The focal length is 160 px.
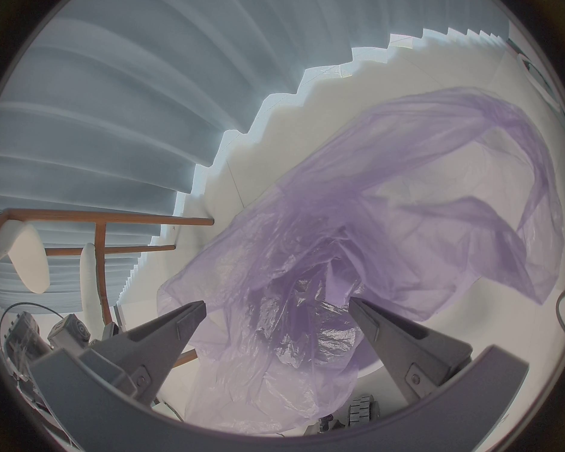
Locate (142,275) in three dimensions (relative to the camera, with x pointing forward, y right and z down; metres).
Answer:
(0.969, -1.152, 0.407)

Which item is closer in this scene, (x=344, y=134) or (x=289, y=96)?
(x=344, y=134)

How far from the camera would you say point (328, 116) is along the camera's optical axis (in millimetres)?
410

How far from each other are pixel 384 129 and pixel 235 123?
1.487 feet

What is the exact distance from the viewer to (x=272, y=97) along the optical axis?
48.2 cm

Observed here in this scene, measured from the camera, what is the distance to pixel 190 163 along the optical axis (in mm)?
591

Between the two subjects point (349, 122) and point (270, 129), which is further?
point (270, 129)

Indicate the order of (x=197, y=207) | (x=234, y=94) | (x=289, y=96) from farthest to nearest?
(x=197, y=207), (x=289, y=96), (x=234, y=94)

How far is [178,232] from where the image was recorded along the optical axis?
709 millimetres

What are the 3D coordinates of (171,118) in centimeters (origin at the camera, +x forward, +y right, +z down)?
(36.0, -34.4, -33.7)

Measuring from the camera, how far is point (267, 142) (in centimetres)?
50.4

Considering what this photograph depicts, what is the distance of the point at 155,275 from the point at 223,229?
2.468 ft

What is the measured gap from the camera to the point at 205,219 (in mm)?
556

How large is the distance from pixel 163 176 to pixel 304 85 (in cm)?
64.4

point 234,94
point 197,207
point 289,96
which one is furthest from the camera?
point 197,207

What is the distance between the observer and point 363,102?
36.3 centimetres

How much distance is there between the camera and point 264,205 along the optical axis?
47.9 cm

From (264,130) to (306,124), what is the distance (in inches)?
6.30

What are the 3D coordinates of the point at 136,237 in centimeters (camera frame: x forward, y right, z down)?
(68.6, -84.1, 6.4)

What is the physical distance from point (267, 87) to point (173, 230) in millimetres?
801

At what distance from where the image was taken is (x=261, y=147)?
20.15 inches

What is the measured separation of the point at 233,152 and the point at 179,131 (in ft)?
0.728

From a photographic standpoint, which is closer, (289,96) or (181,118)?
(181,118)
